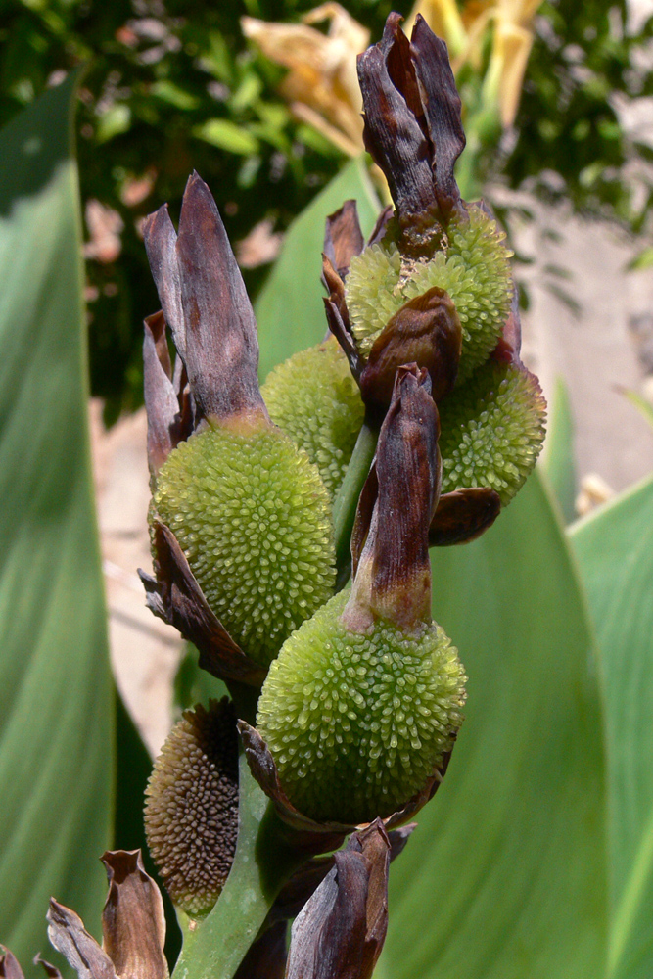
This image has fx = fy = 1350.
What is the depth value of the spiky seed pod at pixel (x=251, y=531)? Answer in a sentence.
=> The spiky seed pod at pixel (x=251, y=531) sits 156 mm from the camera.
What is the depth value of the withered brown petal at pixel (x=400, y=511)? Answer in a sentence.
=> The withered brown petal at pixel (x=400, y=511) sits 147 mm from the camera.
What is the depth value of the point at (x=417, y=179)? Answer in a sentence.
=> The point at (x=417, y=179) sits 156 mm from the camera.
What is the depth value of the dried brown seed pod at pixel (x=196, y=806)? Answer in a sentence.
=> The dried brown seed pod at pixel (x=196, y=806) sits 165 mm from the camera.
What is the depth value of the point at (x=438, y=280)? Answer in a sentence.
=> The point at (x=438, y=280) sits 155 mm from the camera.
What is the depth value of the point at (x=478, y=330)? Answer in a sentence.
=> The point at (x=478, y=330) sits 156 mm from the camera.
